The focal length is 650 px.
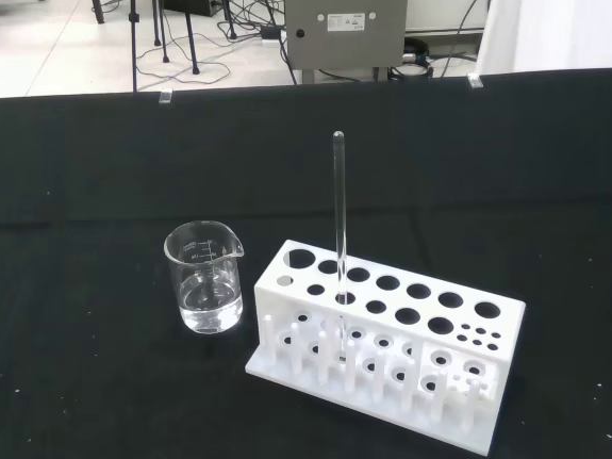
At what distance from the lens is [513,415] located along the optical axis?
576 mm

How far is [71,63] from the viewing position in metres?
2.811

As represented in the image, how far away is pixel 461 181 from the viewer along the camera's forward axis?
847 mm

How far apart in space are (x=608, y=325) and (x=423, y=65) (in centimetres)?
214.1

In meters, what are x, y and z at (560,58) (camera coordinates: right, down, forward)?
(0.619, -0.418, 1.603)

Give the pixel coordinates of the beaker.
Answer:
(204, 278)

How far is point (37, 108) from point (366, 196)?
550 mm

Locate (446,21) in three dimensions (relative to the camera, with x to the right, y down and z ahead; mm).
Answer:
(562, -832, 2630)

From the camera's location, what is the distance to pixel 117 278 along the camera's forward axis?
725 mm

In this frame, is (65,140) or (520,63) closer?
(65,140)

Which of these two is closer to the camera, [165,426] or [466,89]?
[165,426]

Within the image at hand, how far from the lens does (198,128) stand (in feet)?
3.172

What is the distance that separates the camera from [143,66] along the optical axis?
277.8 cm

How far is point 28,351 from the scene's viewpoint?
0.648 m

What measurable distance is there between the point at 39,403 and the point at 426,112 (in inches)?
26.17

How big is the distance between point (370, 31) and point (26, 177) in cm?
168.0

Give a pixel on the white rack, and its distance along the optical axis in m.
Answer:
(387, 339), 0.560 m

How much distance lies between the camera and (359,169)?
87.2 cm

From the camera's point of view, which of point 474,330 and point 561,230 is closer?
point 474,330
